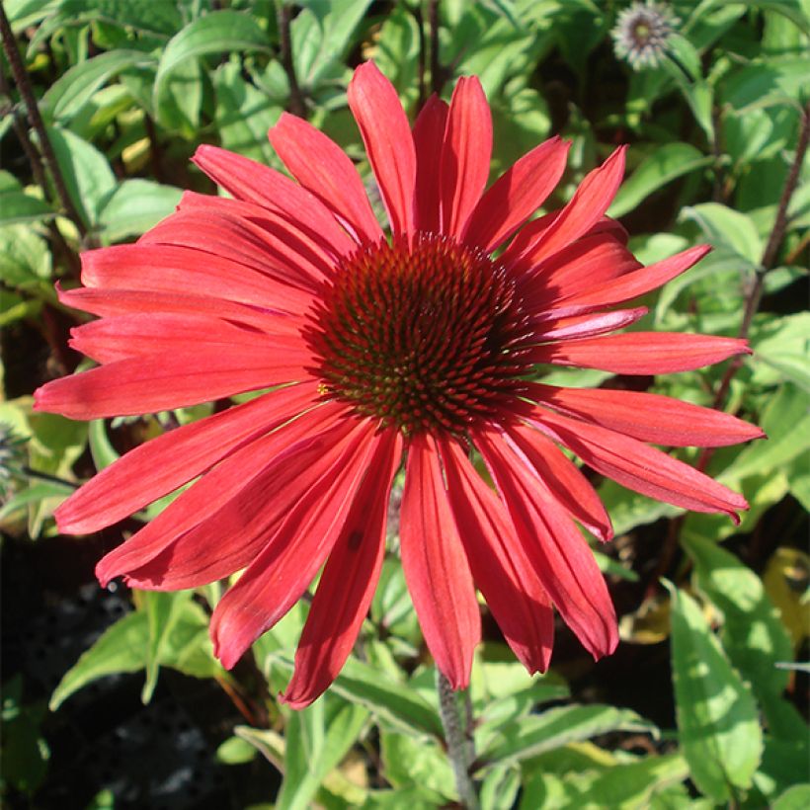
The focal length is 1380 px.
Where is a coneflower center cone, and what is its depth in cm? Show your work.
Pixel: (421, 334)
Edges: (312, 318), (524, 350)
Size in the image = sqrt((524 - 312)^2 + (350 - 318)^2) = 214 px
Real size ≈ 3.2 cm
Depth = focal length * real size / size in the image = 1380 * 3.2 / 214 = 20.6 cm
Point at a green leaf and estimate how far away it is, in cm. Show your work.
Pixel: (710, 705)
Edges: (671, 585), (734, 794)
Size in the image = sqrt((734 - 671)^2 + (794 - 585)^2) = 218 px
Real size ≈ 4.1 cm
Depth = focal length * real size / size in the image = 1380 * 4.1 / 218 = 26.0 cm
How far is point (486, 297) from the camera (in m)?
0.210
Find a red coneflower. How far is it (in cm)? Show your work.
Pixel: (382, 389)
Edges: (37, 394), (743, 350)
Size in the image = sqrt((743 - 37)^2 + (394 - 350)^2) = 707 px
Real size ≈ 10.5 cm
Depth = focal length * real size / size in the image = 1380 * 10.5 / 707 = 20.5 cm
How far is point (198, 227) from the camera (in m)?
0.206
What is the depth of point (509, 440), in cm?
20.3
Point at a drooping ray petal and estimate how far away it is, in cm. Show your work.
Pixel: (172, 380)
Edges: (36, 402), (310, 359)
Size in the image = sqrt((310 - 36)^2 + (402 - 359)^2) = 277 px
Real size ≈ 4.0 cm
Depth = focal length * real size / size in the image = 1380 * 4.0 / 277 = 19.9 cm
